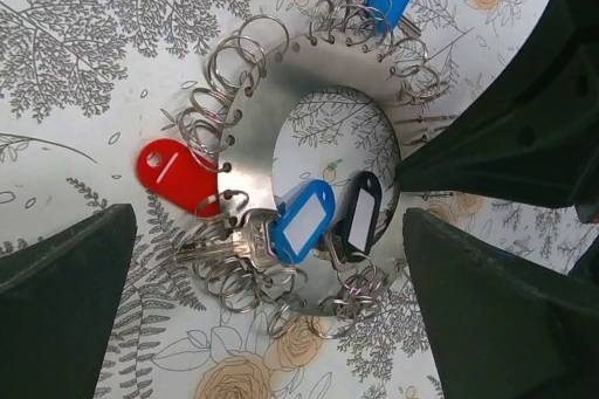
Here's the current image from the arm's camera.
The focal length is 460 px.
Query: Using column numbers that increase to the right, is the column of the blue-tagged key located at <305, 220> the smaller number compared with the red-tagged key located at <167, 169>?
1. no 2. yes
Result: 1
Query: Sliding the red-tagged key located at <167, 169> straight sideways in the image until it meets the blue-tagged key located at <305, 220>, which direction would it travel: left or right?
1. right 2. left
Result: 1
